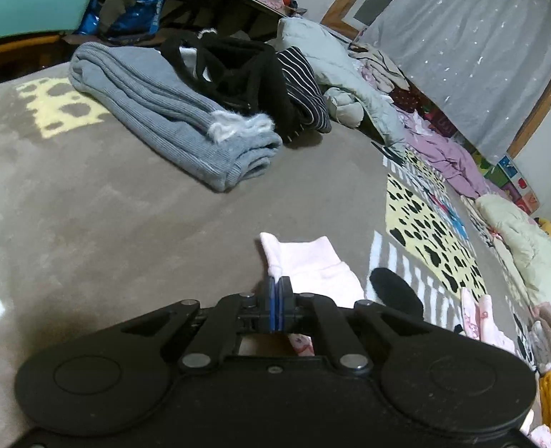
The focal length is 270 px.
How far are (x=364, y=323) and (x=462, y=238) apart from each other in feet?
2.069

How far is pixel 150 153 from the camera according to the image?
0.619 feet

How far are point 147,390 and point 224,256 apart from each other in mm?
119

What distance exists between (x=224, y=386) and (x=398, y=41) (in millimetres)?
1715

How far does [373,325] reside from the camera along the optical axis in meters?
0.076

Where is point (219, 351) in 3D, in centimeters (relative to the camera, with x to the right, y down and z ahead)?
(-1.5, 3.5, 6.5)

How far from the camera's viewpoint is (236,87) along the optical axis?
0.746ft

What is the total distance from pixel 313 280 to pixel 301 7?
1.864 m

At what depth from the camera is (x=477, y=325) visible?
0.282 metres

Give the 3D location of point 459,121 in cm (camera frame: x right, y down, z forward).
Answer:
(110.2, -61.2, 122.8)

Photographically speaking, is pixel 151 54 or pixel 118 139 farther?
pixel 151 54

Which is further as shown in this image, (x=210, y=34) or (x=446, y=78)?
(x=446, y=78)

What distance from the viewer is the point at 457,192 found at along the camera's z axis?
3.484ft

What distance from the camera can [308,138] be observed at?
397mm

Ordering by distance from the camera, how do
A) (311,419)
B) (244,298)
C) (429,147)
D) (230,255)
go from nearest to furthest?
(311,419)
(244,298)
(230,255)
(429,147)

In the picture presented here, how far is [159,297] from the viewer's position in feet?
0.402

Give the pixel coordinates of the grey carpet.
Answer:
(95,223)

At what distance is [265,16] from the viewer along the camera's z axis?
1395mm
